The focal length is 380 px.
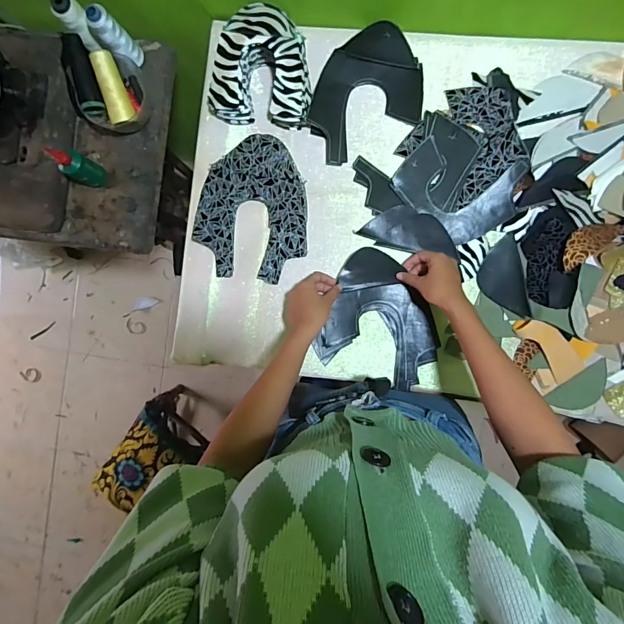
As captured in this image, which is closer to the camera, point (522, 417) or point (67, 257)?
point (522, 417)

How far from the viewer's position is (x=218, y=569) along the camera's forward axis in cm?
22.8

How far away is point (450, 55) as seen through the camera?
62.2 centimetres

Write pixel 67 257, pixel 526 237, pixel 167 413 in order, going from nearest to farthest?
pixel 526 237 < pixel 167 413 < pixel 67 257

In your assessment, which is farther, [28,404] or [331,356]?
[28,404]

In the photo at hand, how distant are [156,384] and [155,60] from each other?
1114mm

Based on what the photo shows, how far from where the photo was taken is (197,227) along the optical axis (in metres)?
0.65

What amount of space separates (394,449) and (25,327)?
175.5cm

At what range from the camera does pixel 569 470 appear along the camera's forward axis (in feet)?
1.11

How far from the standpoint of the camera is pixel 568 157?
590 mm

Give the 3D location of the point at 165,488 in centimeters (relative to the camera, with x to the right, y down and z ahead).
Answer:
(-13.0, 15.6, 33.3)

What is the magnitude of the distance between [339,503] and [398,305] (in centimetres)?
42.7

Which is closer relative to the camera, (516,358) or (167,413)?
(516,358)

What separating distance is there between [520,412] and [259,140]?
1.824ft

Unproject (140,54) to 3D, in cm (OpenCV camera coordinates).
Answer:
(-30.7, -45.9, 67.1)

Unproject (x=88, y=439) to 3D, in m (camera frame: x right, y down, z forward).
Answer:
(-0.875, 0.499, 1.472)

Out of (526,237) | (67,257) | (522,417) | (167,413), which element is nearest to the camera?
(522,417)

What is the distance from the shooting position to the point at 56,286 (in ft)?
4.94

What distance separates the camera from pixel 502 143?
599 millimetres

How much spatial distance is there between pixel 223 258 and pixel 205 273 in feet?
0.15

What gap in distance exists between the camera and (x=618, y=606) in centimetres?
20.8

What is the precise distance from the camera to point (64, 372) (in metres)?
1.50

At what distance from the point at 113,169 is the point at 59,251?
973 millimetres
